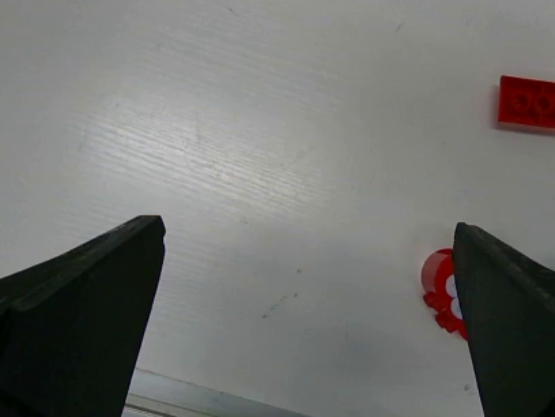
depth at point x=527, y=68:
362 mm.
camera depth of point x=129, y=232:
134 mm.
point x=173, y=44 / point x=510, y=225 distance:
263 mm.
